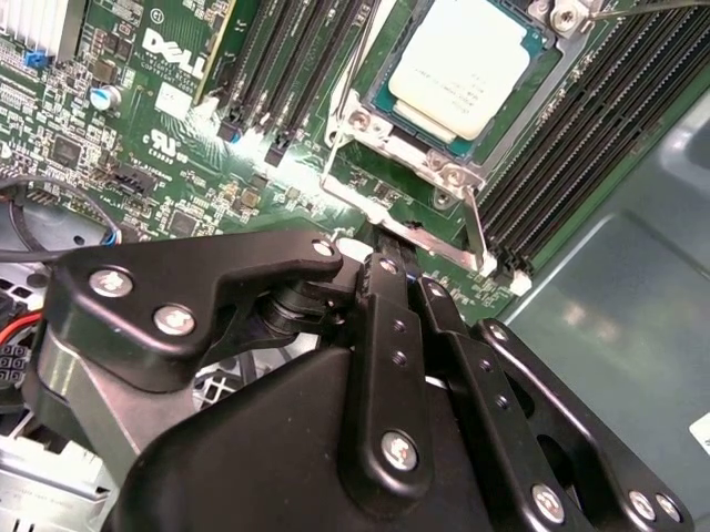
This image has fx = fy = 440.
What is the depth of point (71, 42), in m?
0.169
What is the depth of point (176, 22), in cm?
16.9
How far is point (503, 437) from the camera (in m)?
0.075
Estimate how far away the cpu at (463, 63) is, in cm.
16.9
